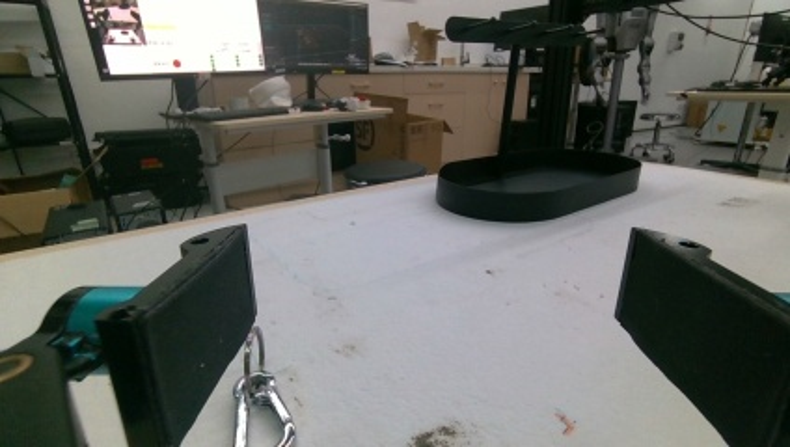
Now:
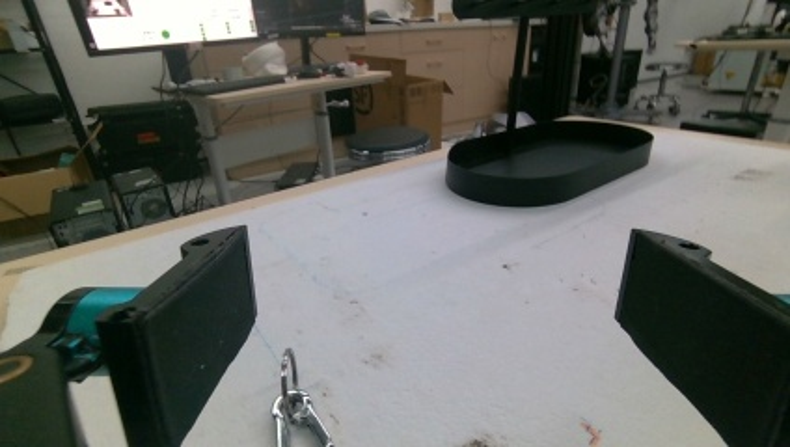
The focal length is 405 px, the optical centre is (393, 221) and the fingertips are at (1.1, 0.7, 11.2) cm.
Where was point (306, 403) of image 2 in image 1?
[269, 384]
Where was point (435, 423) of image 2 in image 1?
[402, 409]
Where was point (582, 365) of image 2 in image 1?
[560, 361]
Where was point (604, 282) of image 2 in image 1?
[587, 288]
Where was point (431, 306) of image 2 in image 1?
[410, 304]
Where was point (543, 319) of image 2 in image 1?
[523, 319]
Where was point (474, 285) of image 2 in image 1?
[455, 287]
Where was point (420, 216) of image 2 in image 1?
[407, 227]
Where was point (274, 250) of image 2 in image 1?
[258, 251]
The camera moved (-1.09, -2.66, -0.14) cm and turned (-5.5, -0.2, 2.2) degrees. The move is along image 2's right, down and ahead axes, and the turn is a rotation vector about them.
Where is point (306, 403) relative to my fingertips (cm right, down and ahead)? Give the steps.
Same point in image 1: (269, 384)
Lens distortion: small
Corrected for the turn = (269, 384) rotated by (5.5, 0.2, -2.2) degrees = (280, 345)
Shift in y = 345 - 403 = -58 px
Pixels from centre = 345 - 221 = 124 px
Depth = (focal length * move down - pixels from centre * move ahead) / shift = (405 * (-2.66) - 124 * (-0.14)) / (-58) = (-1077.3 - (-17.36)) / (-58) = -1059.94 / (-58) = 18.3 cm
Right of the camera = (x - centre x) * depth / focal length = (306 - 393) * 18.3 / 405 = -3.9 cm
Down from the camera = (y - centre y) * depth / focal length = (403 - 221) * 18.3 / 405 = 8.2 cm
From the fingertips = (right, down, depth) - fingertips = (-3.9, 8.2, 18.3) - (1.1, 0.7, 11.2) = (-5.0, 7.5, 7.1) cm
Would closing now pinch that exact spot? no
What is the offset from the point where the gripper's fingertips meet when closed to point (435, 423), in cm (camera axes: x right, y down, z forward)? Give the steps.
Same point in image 1: (402, 409)
Lens distortion: small
Corrected for the turn = (402, 409) rotated by (5.5, 0.2, -2.2) degrees = (409, 363)
Shift in y = 363 - 423 = -60 px
Pixels from centre = 363 - 221 = 142 px
Depth = (focal length * move down - pixels from centre * move ahead) / shift = (405 * (-2.66) - 142 * (-0.14)) / (-60) = (-1077.3 - (-19.88)) / (-60) = -1057.42 / (-60) = 17.6 cm
Right of the camera = (x - centre x) * depth / focal length = (435 - 393) * 17.6 / 405 = 1.8 cm
Down from the camera = (y - centre y) * depth / focal length = (423 - 221) * 17.6 / 405 = 8.8 cm
From the fingertips = (right, down, depth) - fingertips = (1.8, 8.8, 17.6) - (1.1, 0.7, 11.2) = (0.7, 8.1, 6.4) cm
Would closing now pinch that exact spot? no
